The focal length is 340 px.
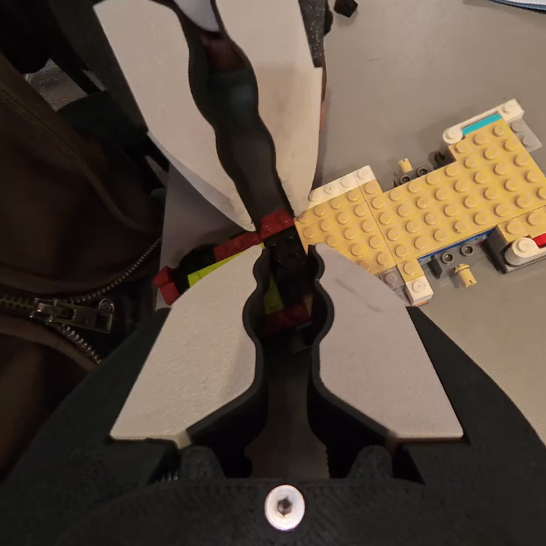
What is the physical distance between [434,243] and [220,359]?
0.322 feet

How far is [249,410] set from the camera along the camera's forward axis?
0.072 meters

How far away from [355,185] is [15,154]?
147mm

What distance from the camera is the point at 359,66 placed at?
0.196 meters

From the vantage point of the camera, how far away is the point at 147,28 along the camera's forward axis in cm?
11.7

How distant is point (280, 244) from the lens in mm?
147

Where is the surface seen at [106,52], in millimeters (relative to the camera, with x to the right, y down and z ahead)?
(-57, -76, 121)

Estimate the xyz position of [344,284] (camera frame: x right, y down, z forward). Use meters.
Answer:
(0.023, 0.004, 0.103)

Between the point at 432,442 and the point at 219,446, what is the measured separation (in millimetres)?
42

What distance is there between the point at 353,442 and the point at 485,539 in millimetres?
27

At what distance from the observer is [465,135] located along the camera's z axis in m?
0.138

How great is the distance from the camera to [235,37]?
0.116 m

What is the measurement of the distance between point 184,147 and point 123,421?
9.9 cm

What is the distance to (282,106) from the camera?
0.122 m

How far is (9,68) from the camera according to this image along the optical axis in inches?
6.66

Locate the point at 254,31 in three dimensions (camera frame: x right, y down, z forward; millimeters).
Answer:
(-6, -81, 114)

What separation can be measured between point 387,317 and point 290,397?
81 mm

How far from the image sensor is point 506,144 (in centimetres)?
13.0
